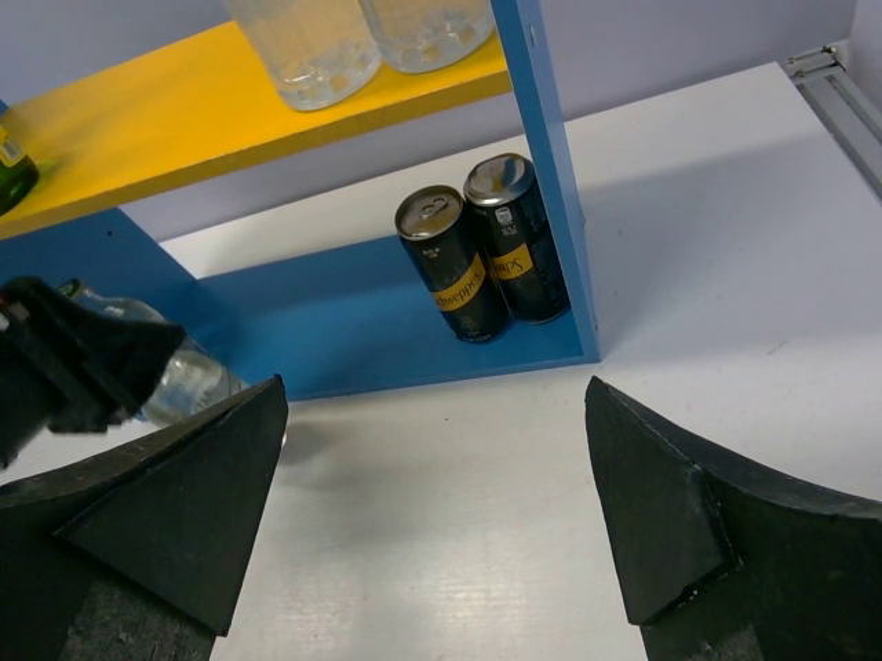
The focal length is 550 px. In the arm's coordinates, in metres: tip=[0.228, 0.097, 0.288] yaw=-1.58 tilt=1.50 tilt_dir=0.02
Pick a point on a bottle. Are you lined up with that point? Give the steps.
Bottle: pixel (197, 382)
Where the gripper would land if lowered straight down: (589, 586)
Error right in the image ≈ -0.265 m
Error up in the image ≈ 0.139 m
Image right, in the arm's axes = (cos(yaw), sin(yaw)) = (cos(-1.58), sin(-1.58)) = (-0.009, -1.000)
Image up, in the arm's axes = (-sin(yaw), cos(yaw)) = (1.000, -0.009)
Move = error right * image right + error up * image up = -0.265 * (-0.009, -1.000) + 0.139 * (1.000, -0.009) = (0.141, 0.264) m
New position = tip + move = (0.228, 0.097) + (0.141, 0.264) = (0.369, 0.361) m
Distance to move = sqrt(0.141^2 + 0.264^2) = 0.299 m
Lined up (within 0.02 m)? 0.299 >= 0.02, so no
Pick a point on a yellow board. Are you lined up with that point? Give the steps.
Yellow board: pixel (190, 110)
Where the gripper would land if lowered straight down: (589, 586)
Error right in the image ≈ -0.183 m
Error up in the image ≈ 0.247 m
Image right, in the arm's axes = (cos(yaw), sin(yaw)) = (cos(-1.58), sin(-1.58)) = (-0.009, -1.000)
Image up, in the arm's axes = (-sin(yaw), cos(yaw)) = (1.000, -0.009)
Move = error right * image right + error up * image up = -0.183 * (-0.009, -1.000) + 0.247 * (1.000, -0.009) = (0.249, 0.181) m
New position = tip + move = (0.228, 0.097) + (0.249, 0.181) = (0.477, 0.278) m
Distance to move = sqrt(0.249^2 + 0.181^2) = 0.308 m
Lined up (within 0.02 m)? 0.308 >= 0.02, so no
